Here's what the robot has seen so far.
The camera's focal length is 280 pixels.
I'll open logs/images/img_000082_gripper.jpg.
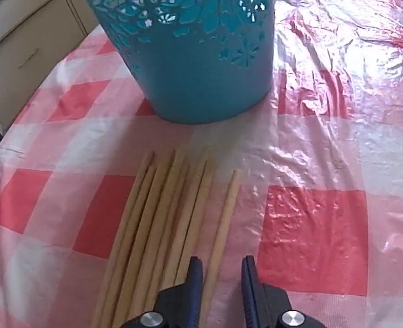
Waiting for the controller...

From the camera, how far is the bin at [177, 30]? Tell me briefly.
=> About 13.2 centimeters from the camera.
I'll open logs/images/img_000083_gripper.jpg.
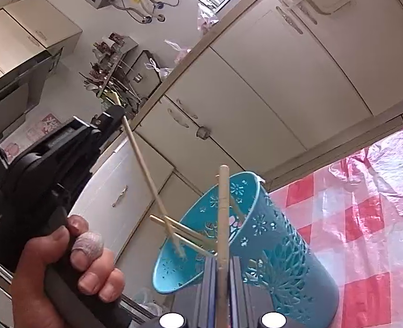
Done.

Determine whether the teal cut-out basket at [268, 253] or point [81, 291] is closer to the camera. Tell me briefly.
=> Closer: point [81, 291]
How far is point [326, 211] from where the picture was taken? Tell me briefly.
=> 35.6 centimeters from the camera.
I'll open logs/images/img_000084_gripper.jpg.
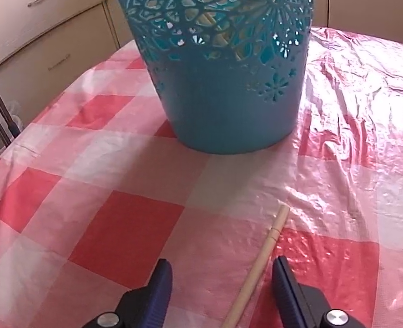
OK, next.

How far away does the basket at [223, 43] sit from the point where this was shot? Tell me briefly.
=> Close to 12.8 centimeters.
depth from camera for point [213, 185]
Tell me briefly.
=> 16.8 centimeters.
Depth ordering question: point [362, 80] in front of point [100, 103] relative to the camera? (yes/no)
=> Yes.
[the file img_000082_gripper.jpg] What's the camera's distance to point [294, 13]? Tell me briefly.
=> It's about 27.0 centimeters away.
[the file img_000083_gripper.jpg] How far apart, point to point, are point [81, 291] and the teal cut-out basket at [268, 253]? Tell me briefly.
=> Approximately 13.8 centimeters.
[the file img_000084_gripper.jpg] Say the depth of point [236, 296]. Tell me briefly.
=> The camera is 11.5 centimeters from point [236, 296].
